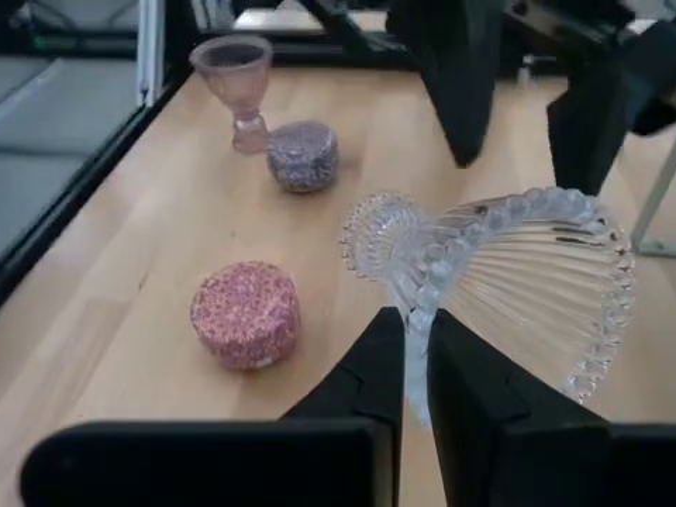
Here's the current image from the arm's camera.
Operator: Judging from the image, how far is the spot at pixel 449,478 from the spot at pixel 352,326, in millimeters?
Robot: 223 mm
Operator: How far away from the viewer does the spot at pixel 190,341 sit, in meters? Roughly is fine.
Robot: 0.30 m
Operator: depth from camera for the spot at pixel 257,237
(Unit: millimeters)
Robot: 367 mm
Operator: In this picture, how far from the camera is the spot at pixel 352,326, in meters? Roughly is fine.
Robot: 0.30 m
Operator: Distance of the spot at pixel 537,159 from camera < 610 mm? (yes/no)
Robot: yes
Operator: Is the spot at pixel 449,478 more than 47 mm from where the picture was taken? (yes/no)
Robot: yes
